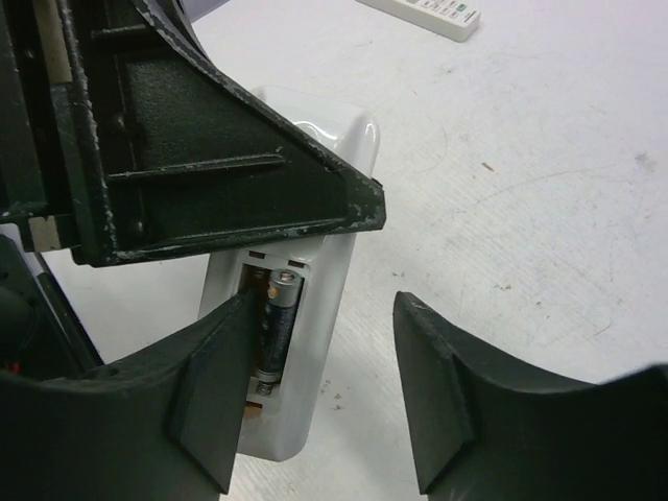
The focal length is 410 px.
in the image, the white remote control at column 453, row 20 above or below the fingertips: above
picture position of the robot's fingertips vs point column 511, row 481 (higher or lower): higher
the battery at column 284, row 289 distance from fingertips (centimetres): 2.1
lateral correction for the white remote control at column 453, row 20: right
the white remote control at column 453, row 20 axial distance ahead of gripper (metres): 0.376
